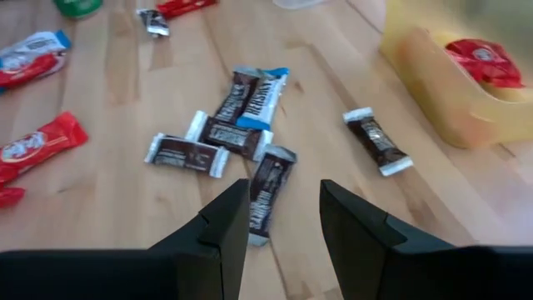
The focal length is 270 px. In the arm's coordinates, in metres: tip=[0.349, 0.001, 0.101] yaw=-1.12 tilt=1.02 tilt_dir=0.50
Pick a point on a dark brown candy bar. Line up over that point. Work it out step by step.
Dark brown candy bar: pixel (393, 161)
Going straight down, the gripper lands at: (291, 266)
Offset right in the image: about 0.091 m
Offset up in the image: about 0.079 m
Image right, in the arm's axes = (cos(yaw), sin(yaw)) = (cos(-1.12), sin(-1.12)) = (0.436, -0.900)
Image up, in the arm's axes = (-sin(yaw), cos(yaw)) = (0.900, 0.436)
Move = offset right * image right + offset up * image up = 0.091 * (0.436, -0.900) + 0.079 * (0.900, 0.436) = (0.111, -0.047) m
Goal = tip + move = (0.349, 0.001) + (0.111, -0.047) = (0.460, -0.046) m
Length of the move = sqrt(0.111^2 + (-0.047)^2) = 0.121 m
Already lined up (within 0.02 m)? 0.121 >= 0.02, so no
